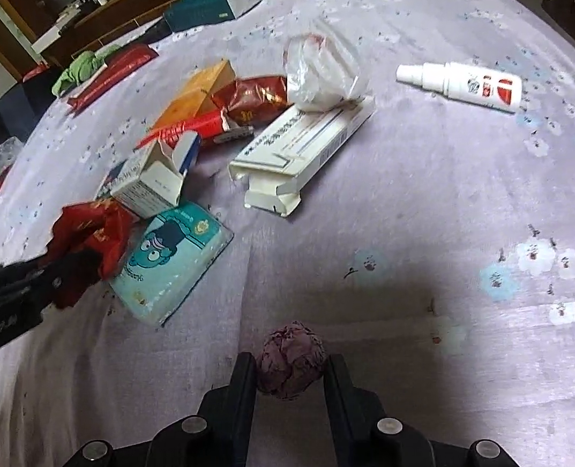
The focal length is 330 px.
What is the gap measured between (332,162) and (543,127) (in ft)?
0.551

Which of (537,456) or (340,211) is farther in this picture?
(340,211)

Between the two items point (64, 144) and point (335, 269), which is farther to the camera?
point (64, 144)

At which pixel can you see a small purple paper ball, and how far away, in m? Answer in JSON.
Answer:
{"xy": [292, 361], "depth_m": 0.103}

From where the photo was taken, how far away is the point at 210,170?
24.5 centimetres

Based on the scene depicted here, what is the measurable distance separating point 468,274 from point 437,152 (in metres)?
0.086

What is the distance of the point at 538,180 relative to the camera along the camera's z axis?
162 millimetres

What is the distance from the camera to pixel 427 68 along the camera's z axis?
0.701 feet

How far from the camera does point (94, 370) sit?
0.593 feet

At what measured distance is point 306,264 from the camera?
17.9 centimetres

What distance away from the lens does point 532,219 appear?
0.497 ft

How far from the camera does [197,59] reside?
14.89 inches

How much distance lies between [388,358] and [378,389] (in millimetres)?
15

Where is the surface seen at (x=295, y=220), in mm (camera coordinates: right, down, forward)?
(5, -8, 196)

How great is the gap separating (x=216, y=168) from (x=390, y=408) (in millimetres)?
198

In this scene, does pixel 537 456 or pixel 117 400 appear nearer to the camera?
pixel 537 456

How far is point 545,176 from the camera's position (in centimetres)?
16.2

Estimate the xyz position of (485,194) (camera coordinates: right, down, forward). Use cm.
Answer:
(11.6, -2.6, 16.9)

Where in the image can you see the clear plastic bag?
(320, 69)
